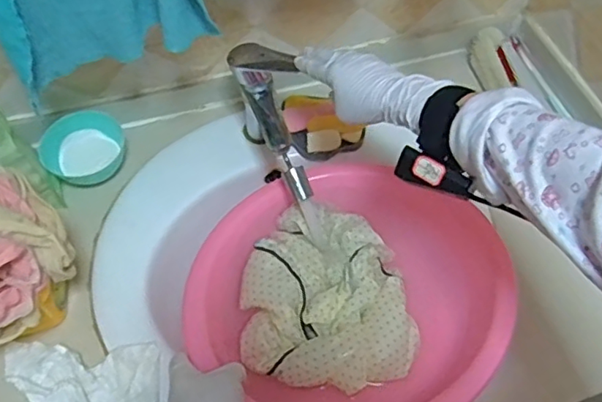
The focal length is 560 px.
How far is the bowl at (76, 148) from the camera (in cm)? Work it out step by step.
Edges: (37, 149), (126, 149)
Real size ~ 12.0 cm
Apparent size = 126 - 37 = 89 px
Depth = focal length * real size / apparent size = 560 * 12.0 / 89 = 75.5 cm
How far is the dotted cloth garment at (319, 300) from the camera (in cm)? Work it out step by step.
Edges: (321, 206), (321, 387)
Real size ~ 20.6 cm
Apparent size = 387 - 206 = 181 px
Depth = focal length * real size / apparent size = 560 * 20.6 / 181 = 63.7 cm
